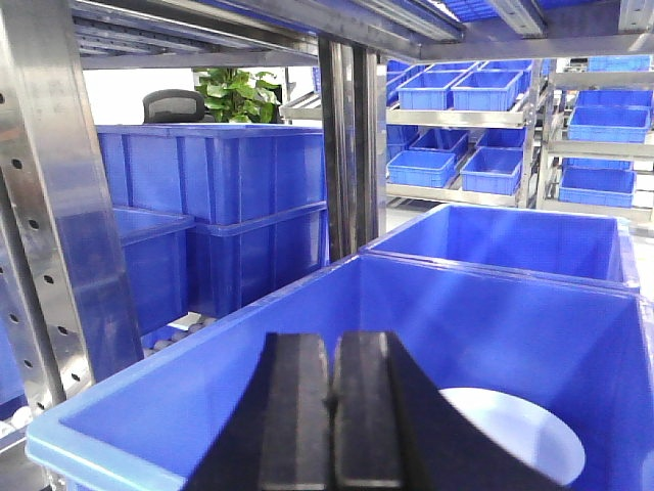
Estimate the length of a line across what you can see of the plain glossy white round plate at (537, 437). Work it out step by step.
True size: about 15.1 cm
Edges: (458, 387), (583, 466)
Size in the image = sqrt((583 - 458)^2 + (466 - 387)^2) = 148 px
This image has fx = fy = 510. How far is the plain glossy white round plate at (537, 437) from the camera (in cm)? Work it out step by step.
Depth = focal length * true size / size in the image = 510 * 15.1 / 148 = 52.0 cm
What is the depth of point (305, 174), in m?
0.962
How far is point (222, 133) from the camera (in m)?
0.767
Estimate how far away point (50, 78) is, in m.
0.345
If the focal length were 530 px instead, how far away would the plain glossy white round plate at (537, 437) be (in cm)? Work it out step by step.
Depth = focal length * true size / size in the image = 530 * 15.1 / 148 = 54.1 cm
